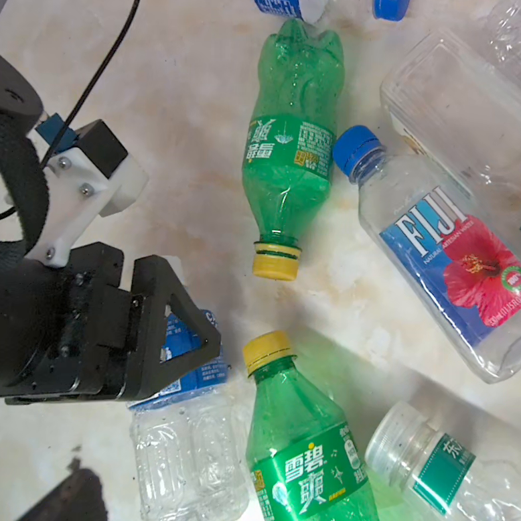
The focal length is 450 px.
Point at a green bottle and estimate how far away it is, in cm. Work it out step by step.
Pixel: (322, 515)
Endpoints: (262, 513), (369, 482)
Apparent size = √((369 - 262)² + (513 - 482)²) = 111 px
Physical size ≈ 5.8 cm
Distance = focal length × physical size / apparent size = 450 × 5.8 / 111 = 23.5 cm
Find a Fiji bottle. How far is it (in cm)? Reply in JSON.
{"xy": [455, 266], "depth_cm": 24.2}
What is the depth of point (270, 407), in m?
0.261
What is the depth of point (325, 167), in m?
0.295
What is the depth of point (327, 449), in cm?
24.0
